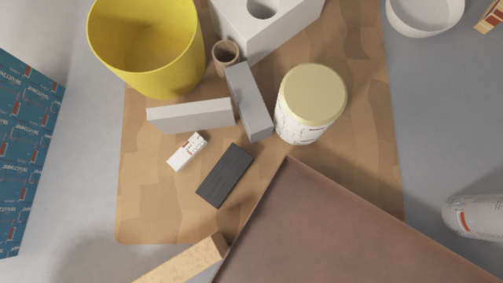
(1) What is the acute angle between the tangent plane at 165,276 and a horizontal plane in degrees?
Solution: 0
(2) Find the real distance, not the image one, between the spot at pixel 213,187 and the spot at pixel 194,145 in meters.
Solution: 0.067
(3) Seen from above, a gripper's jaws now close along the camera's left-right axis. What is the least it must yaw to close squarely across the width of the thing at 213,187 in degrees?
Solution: 38
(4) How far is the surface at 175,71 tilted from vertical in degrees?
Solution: 2
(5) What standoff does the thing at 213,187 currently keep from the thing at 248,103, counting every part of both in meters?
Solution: 0.016
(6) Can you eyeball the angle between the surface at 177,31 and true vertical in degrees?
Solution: 90
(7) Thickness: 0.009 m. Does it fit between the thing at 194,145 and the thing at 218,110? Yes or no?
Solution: No
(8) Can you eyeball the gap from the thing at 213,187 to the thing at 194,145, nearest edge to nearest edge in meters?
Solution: 0.032
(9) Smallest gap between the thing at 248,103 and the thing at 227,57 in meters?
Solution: 0.005
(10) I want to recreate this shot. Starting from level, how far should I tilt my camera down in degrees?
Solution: 78
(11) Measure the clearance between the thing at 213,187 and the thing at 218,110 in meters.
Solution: 0.029
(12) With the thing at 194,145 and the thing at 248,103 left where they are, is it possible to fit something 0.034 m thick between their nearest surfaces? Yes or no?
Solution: Yes
